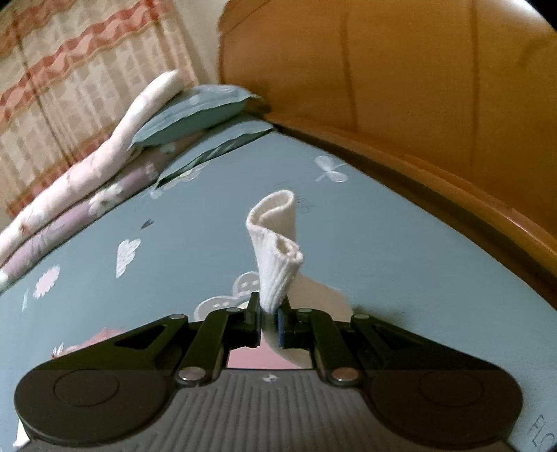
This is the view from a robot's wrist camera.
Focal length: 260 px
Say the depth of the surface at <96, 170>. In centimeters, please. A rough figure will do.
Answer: Close to 73 centimeters.
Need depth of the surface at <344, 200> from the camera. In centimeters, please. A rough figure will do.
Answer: It's 42 centimeters away.
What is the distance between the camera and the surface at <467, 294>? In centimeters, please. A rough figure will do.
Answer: It's 22 centimeters away.
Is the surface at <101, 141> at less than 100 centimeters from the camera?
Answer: no
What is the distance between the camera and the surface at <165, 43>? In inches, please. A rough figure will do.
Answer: Somewhere near 62 inches.
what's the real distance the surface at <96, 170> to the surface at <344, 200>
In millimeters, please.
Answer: Around 805 millimeters.
